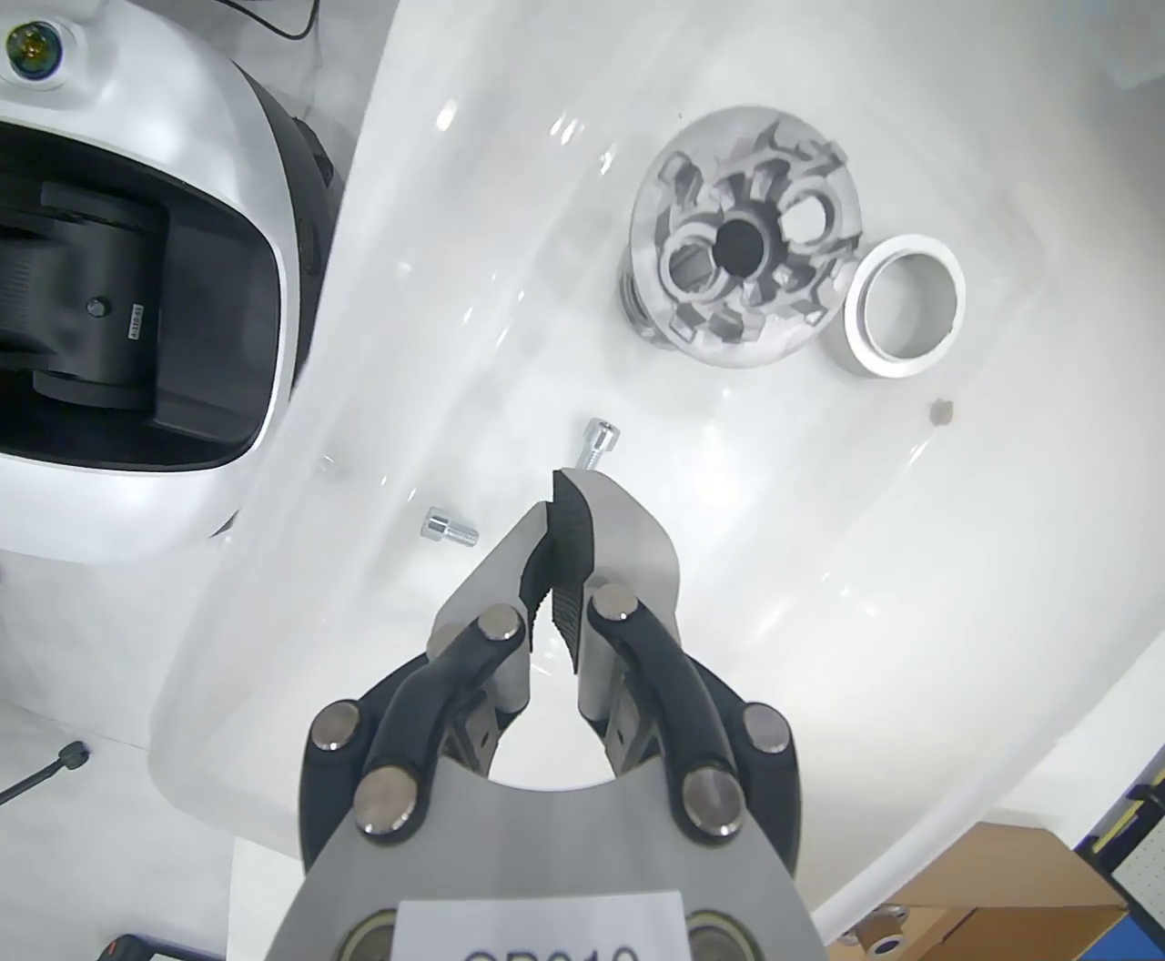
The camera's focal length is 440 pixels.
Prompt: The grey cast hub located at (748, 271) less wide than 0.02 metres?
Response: Nope.

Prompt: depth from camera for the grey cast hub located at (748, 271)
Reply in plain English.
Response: The z-distance from the camera to the grey cast hub located at (748, 271) is 3.9 inches.

